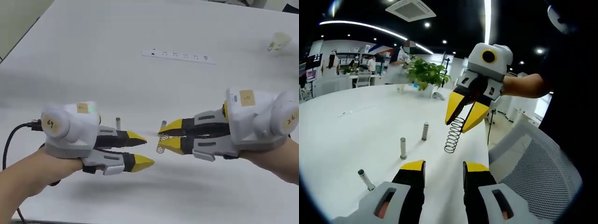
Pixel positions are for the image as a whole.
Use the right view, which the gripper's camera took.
Input: Range to the spot at pixel (x=474, y=141)? No need to be exact. Reply in plain English.
Output: Roughly 14 inches from the viewpoint.
Input: what depth is the spot at pixel (x=439, y=148) at
No need to be exact. Reply in plain English.
Output: Close to 11 inches.
Input: Estimate the distance from the camera to the spot at pixel (x=491, y=100). No need to be exact. Reply in plain English.
Output: Close to 5 inches.
Input: Depth estimate for the spot at pixel (x=418, y=81), please. No need to be exact. Reply in plain English.
Output: 29 inches, roughly.
Input: Work out which of the spot at pixel (x=457, y=194) and the spot at pixel (x=397, y=137) is closer to the camera. Reply in plain English.
Output: The spot at pixel (x=457, y=194), it seems.
